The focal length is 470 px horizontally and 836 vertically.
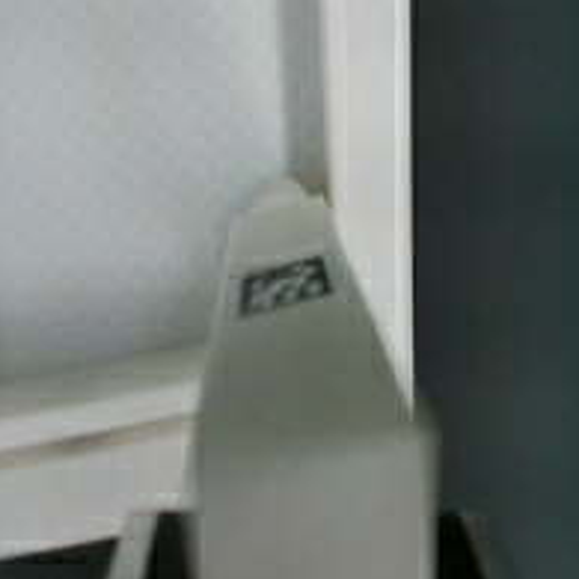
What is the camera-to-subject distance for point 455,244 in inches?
7.78

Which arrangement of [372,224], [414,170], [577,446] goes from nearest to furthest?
[372,224], [414,170], [577,446]

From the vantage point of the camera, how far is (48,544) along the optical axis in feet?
0.578

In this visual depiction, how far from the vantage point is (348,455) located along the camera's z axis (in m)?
0.066

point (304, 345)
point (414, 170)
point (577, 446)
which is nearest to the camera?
point (304, 345)

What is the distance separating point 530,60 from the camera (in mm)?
188

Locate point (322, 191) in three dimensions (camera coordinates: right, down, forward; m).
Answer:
(0.013, -0.022, 0.189)

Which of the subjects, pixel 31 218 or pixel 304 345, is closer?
pixel 304 345

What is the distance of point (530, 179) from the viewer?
19.5 cm

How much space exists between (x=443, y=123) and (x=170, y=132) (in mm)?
109

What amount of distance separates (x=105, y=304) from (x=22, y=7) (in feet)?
0.227

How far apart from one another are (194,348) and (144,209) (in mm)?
38

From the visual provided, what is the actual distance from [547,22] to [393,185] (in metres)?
0.077

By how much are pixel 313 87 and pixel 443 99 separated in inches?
2.06

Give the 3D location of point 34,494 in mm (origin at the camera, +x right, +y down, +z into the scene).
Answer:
(-96, 43, 175)

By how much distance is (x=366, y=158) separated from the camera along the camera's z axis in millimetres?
164

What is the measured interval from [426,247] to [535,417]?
6.9 centimetres

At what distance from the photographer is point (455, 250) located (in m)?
0.198

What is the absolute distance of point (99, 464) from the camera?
0.572 ft

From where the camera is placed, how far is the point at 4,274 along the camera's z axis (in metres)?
0.188

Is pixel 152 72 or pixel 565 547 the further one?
pixel 565 547

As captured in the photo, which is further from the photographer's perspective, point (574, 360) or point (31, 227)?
point (574, 360)

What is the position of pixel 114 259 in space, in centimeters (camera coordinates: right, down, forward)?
(-7.1, -0.7, 19.0)
